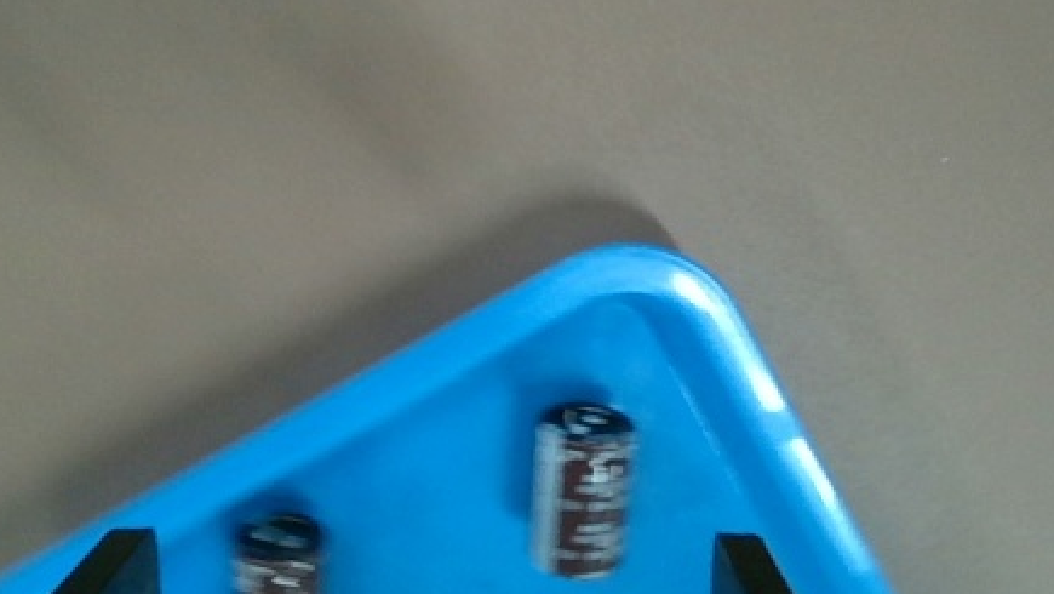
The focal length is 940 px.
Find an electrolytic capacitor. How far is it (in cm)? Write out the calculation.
Location: (587, 442)
Edge pixels: (579, 578), (587, 406)
Span in the image = √((587 − 579)² + (578 − 406)²) = 172 px
Physical span ≈ 5.2 cm
Depth = focal length × physical span ÷ span in the image = 940 × 5.2 ÷ 172 = 28.4 cm
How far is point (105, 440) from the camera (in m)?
0.302
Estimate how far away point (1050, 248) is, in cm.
29.8
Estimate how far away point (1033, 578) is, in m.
0.323
